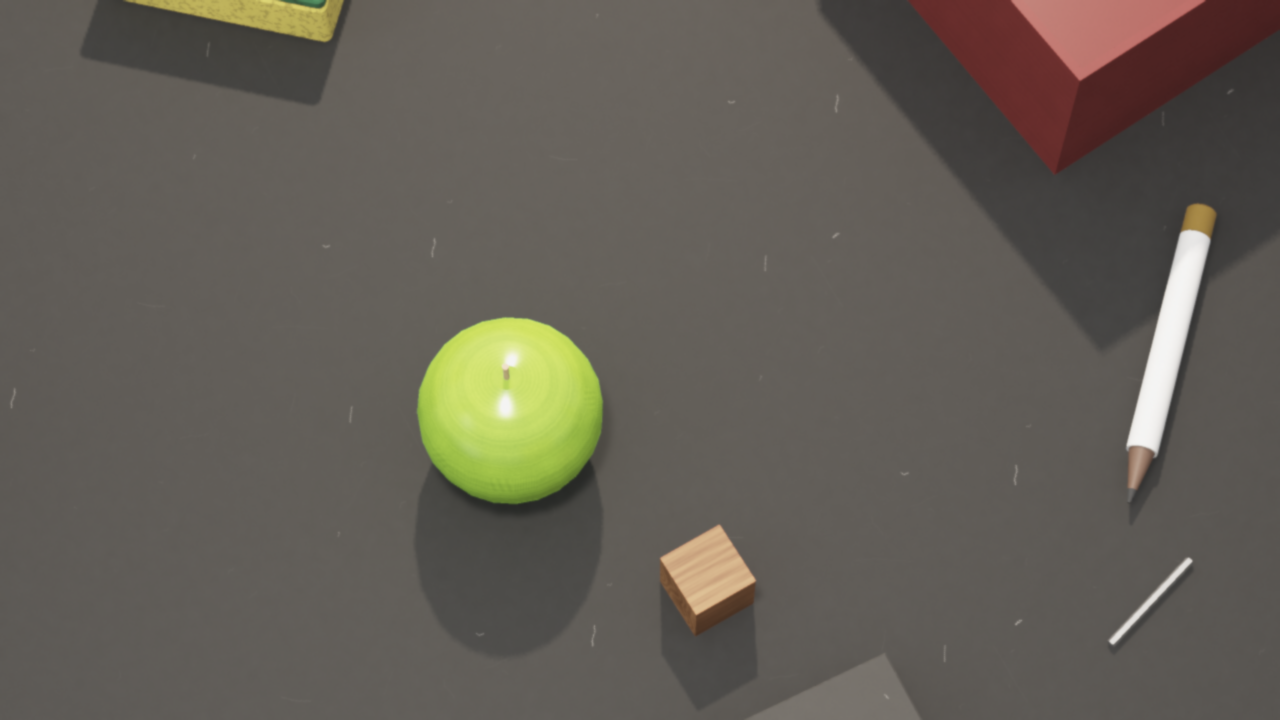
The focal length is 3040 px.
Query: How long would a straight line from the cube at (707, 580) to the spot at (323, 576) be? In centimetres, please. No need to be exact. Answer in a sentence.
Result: The distance separating the cube at (707, 580) and the spot at (323, 576) is roughly 15 cm.
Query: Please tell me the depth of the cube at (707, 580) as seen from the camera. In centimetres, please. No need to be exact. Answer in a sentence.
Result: The cube at (707, 580) has a depth from the camera of 113 cm.
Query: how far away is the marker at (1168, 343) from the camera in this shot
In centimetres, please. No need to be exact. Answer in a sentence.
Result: The marker at (1168, 343) is at a depth of 118 cm.
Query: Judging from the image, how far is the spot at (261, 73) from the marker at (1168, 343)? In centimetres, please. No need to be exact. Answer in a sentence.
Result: distance from the spot at (261, 73) to the marker at (1168, 343) is roughly 38 cm
